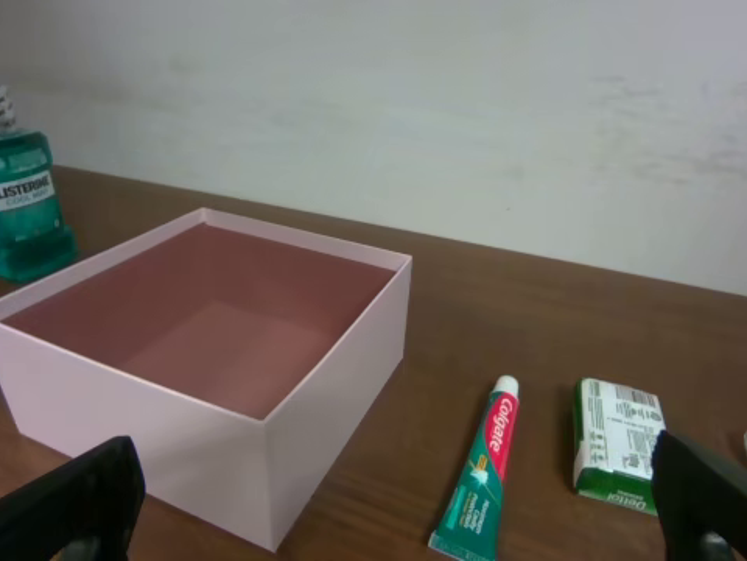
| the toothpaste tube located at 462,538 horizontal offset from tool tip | 4.0 cm to the right. |
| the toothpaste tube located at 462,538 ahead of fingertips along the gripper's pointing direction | 11.1 cm. |
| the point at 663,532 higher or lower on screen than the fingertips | Lower. |
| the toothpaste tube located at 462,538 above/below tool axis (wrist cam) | 16.1 cm down. |
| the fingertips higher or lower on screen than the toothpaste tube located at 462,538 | Higher. |
